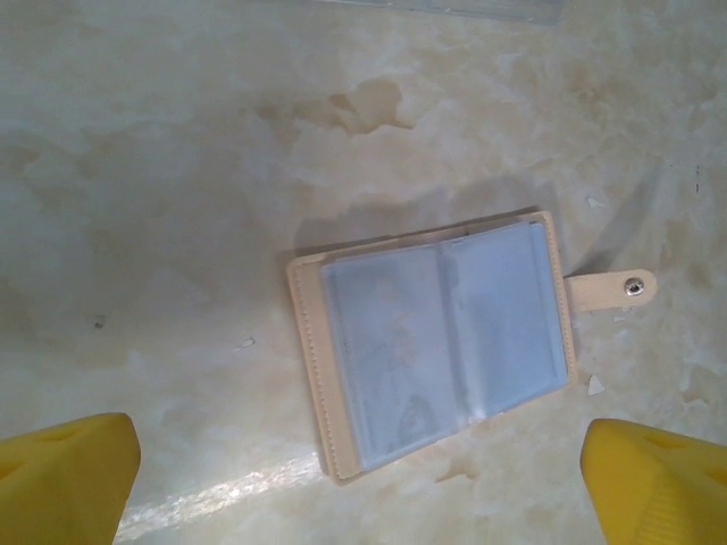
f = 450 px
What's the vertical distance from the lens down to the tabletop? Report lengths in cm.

19.5 cm

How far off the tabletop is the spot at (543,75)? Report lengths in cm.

0.0 cm

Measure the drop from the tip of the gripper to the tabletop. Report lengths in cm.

10.9 cm

